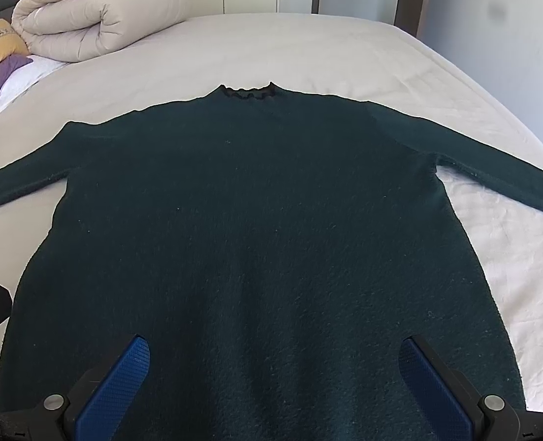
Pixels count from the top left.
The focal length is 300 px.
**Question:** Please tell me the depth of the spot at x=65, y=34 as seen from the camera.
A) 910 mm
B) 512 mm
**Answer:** A) 910 mm

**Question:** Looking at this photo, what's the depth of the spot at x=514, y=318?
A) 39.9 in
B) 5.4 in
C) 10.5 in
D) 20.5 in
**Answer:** C) 10.5 in

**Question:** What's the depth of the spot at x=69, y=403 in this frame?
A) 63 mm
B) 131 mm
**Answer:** A) 63 mm

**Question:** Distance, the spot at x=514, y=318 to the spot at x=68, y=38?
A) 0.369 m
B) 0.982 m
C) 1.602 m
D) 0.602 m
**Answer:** C) 1.602 m

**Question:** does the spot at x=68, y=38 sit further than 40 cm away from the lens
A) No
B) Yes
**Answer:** B) Yes

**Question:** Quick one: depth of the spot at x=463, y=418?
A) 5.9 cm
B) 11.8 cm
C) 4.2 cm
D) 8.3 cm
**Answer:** A) 5.9 cm

